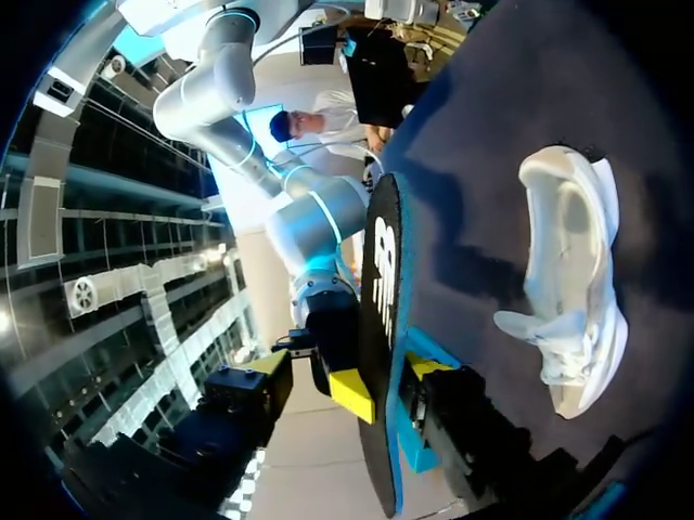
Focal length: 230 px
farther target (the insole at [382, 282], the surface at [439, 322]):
The surface at [439, 322]
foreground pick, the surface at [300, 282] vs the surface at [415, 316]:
The surface at [300, 282]
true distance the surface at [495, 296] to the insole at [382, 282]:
343 mm
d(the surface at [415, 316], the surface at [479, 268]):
389 mm
